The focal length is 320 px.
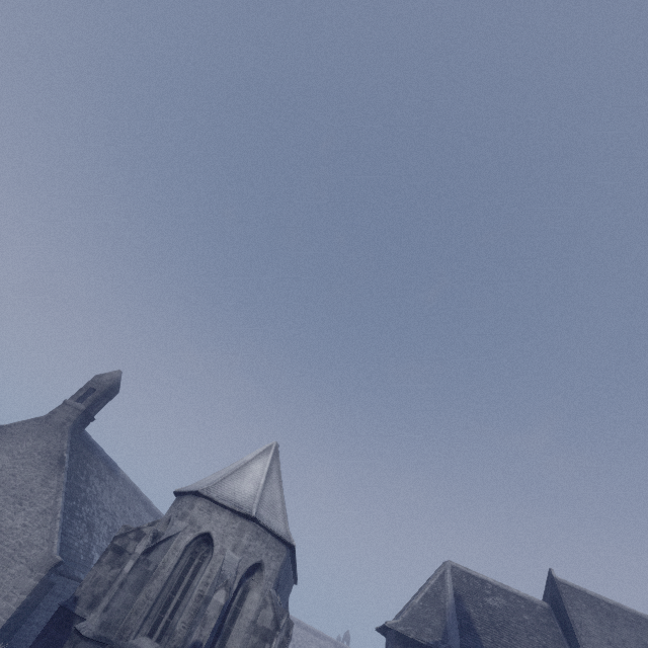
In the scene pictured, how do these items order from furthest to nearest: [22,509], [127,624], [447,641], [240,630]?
1. [22,509]
2. [447,641]
3. [240,630]
4. [127,624]

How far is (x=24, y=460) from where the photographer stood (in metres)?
18.8

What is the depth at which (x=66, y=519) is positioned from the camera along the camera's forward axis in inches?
693

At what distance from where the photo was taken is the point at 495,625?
55.6 ft

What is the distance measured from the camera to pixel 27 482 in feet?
58.7

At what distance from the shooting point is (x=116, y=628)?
1152cm

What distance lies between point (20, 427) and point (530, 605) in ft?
106

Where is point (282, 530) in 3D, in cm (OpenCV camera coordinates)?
(-197, 989, 1555)

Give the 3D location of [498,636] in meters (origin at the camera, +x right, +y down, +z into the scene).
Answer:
(8.82, 15.77, 16.36)

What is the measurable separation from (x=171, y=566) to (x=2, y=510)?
37.1ft

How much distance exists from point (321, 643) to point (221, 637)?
60941mm

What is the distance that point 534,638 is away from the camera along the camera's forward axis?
1678 cm

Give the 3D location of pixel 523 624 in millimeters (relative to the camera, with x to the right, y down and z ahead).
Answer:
(10781, 16186, 17469)

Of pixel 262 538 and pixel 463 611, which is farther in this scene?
pixel 463 611

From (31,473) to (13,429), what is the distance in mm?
3794

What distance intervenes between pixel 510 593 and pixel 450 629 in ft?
19.1

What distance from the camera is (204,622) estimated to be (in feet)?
36.7

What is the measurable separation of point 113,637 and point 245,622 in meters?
4.66

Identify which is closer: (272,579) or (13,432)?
(272,579)

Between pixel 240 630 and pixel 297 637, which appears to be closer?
pixel 240 630

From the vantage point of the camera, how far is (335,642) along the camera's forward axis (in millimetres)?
56656

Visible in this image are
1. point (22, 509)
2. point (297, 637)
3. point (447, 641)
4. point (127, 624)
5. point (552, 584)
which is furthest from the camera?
point (297, 637)

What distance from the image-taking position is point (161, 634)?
1191 centimetres
